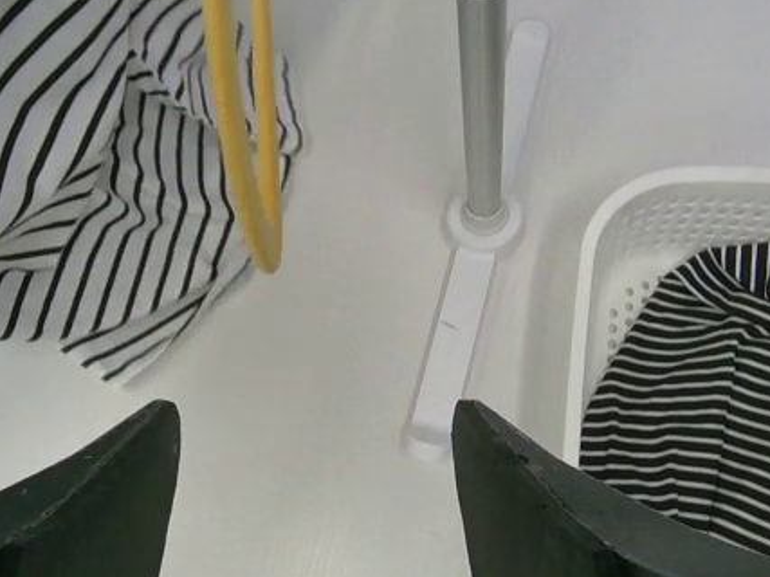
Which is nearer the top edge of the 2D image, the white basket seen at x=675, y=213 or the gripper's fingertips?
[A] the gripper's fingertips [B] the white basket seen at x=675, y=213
B
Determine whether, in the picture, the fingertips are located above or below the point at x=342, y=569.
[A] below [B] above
B
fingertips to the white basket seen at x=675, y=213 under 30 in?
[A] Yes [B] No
A
